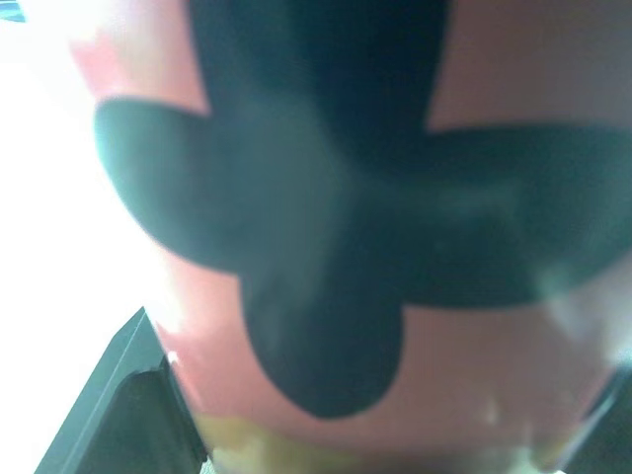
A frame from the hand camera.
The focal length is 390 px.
Operator: Has the point at (566, 30) got more than 4 inches of space between it and the camera? (yes/no)
Robot: No.
Operator: What distance is the point at (588, 99) from the camera at, in inches? Round it.
Robot: 2
Operator: How far off is the point at (566, 30) from the point at (420, 184), in inches? Round it.
Robot: 1
Operator: How far away does the point at (547, 320) sit from the point where this was shot, in inches? Round it.
Robot: 3
Operator: Determine the distance from the point at (280, 216) to the point at (588, 99). Report lengths in inches. Round it.
Robot: 2
